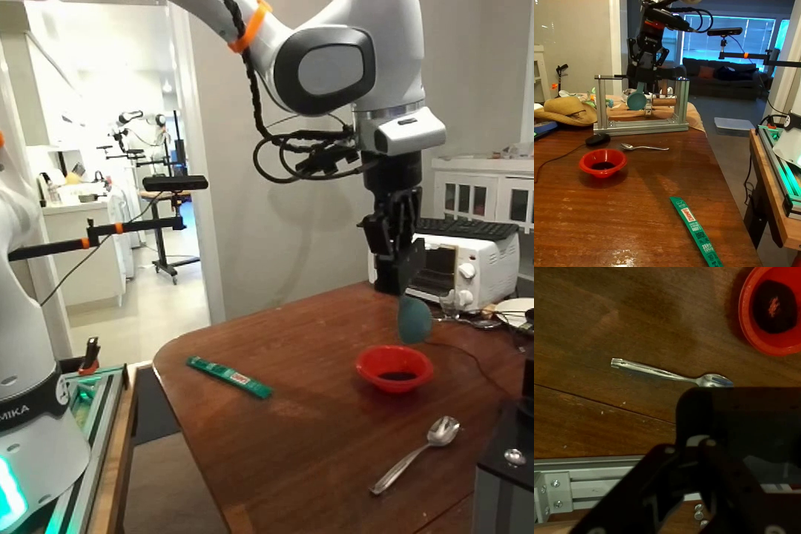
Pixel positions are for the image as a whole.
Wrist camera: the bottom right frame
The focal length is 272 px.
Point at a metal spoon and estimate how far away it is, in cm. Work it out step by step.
Location: (659, 372)
Opposite edges: (610, 364), (733, 384)
Size in pixels = sqrt((733 - 610)^2 + (384 - 364)^2) = 125 px
Physical size ≈ 20.5 cm
Distance = focal length * physical size / size in pixels = 272 * 20.5 / 125 = 44.6 cm
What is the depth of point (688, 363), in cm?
46.3
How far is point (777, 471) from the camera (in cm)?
15.5
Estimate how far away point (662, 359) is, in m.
0.45
